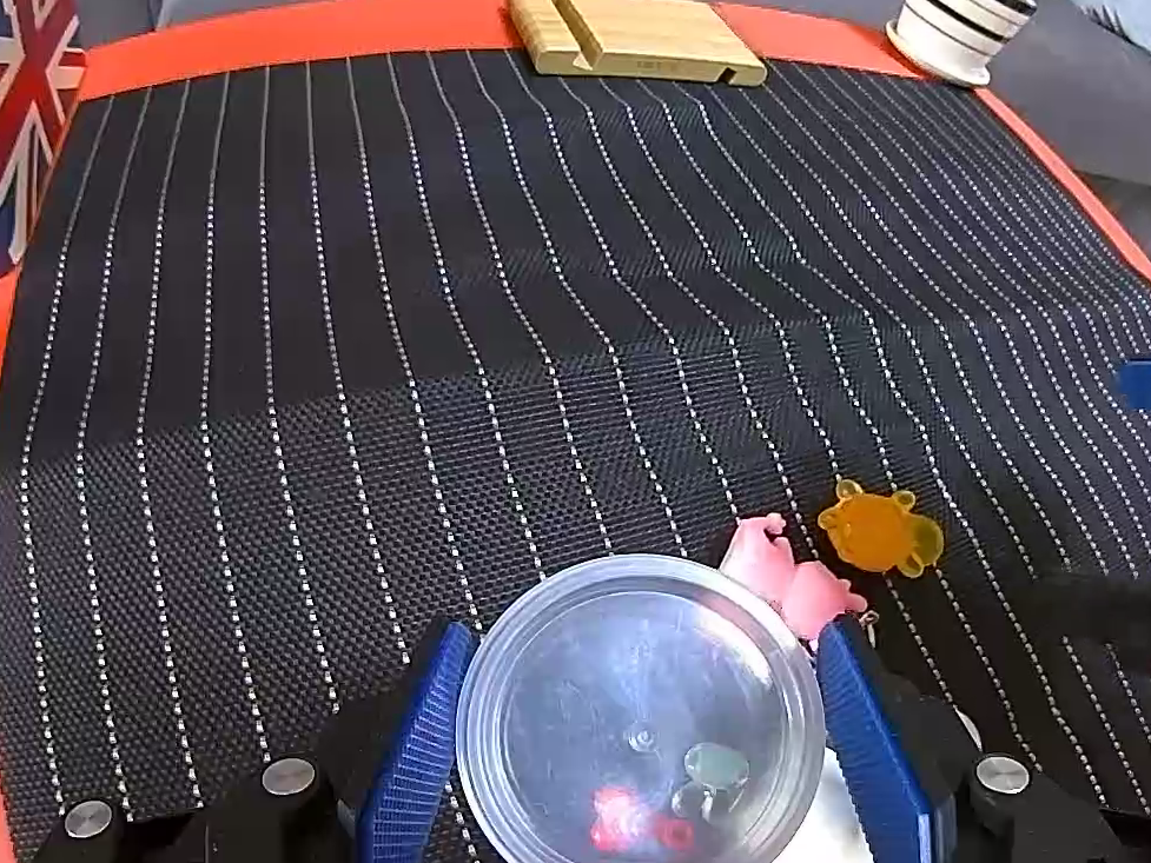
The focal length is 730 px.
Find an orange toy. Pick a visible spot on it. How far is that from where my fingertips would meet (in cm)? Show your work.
Where the fingertips would meet: pixel (644, 644), depth ≈ 13.1 cm
Orange toy: pixel (875, 532), depth ≈ 20.8 cm
Forward = object depth − fingertip depth = 20.8 − 13.1 = 7.7 cm
Right of the fingertips ≈ 6.9 cm
Down from the fingertips ≈ -1.2 cm
Total distance = √(forward² + right² + down²) = √(7.7² + 6.9² + (-1.2)²) = 10.4 cm
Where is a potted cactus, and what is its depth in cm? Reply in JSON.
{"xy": [967, 6], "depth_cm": 39.1}
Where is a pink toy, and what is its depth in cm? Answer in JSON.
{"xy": [817, 591], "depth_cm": 18.9}
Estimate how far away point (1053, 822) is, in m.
0.064
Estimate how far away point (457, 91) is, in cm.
28.9
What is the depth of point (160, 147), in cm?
22.9
